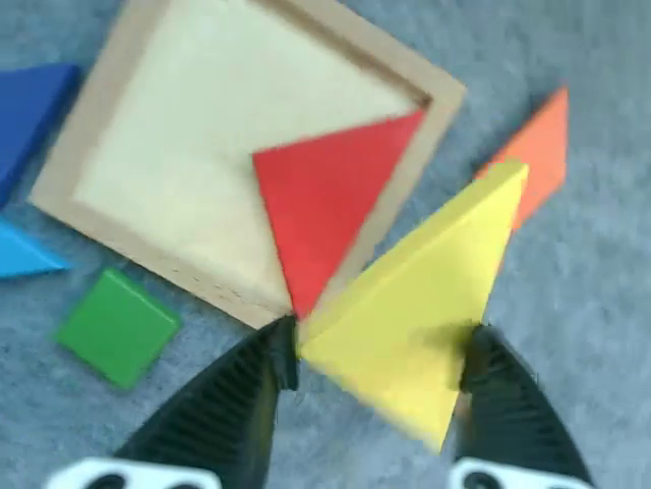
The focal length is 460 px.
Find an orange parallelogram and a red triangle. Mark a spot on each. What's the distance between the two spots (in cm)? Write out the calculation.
Orange parallelogram: pixel (534, 153), depth ≈ 17.8 cm
Red triangle: pixel (320, 209), depth ≈ 17.7 cm
Difference in the image plane ≈ 8.6 cm
Depth difference = 17.8 - 17.7 = 0.1 cm
Straight-line distance = sqrt(difference in the image plane^2 + depth difference^2) = sqrt(8.6^2 + 0.1^2) = 8.6 cm
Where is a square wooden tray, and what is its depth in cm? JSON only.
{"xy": [82, 114], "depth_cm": 16.9}
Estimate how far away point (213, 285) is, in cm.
17.8
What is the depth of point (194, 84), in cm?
17.5
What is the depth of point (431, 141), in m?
0.18
